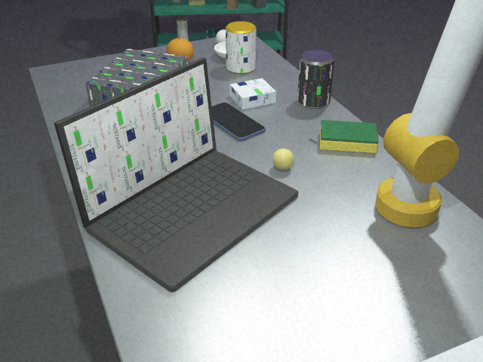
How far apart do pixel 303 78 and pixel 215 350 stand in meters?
0.680

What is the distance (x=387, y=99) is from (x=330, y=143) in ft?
6.052

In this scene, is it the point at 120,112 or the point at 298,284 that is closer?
the point at 298,284

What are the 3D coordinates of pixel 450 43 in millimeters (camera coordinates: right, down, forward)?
(289, -190, 767)

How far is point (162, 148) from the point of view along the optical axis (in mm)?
963

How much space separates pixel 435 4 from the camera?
3971 mm

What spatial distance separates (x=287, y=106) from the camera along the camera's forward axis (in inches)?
48.84

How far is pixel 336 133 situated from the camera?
1.091 metres

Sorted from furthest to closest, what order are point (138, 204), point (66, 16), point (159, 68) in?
point (66, 16)
point (159, 68)
point (138, 204)

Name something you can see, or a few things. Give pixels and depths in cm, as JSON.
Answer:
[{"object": "phone", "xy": [235, 122], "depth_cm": 116.7}, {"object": "laptop", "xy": [164, 178], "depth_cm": 99.0}]

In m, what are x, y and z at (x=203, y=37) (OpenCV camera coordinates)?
(-0.201, -0.759, 2.928)

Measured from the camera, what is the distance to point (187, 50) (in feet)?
4.542

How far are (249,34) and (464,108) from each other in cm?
177.6

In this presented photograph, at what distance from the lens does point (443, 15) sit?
12.449 ft

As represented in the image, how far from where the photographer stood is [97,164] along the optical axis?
867 mm

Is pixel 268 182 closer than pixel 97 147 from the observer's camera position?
No

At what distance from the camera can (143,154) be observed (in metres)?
0.933

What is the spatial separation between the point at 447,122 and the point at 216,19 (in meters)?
3.119
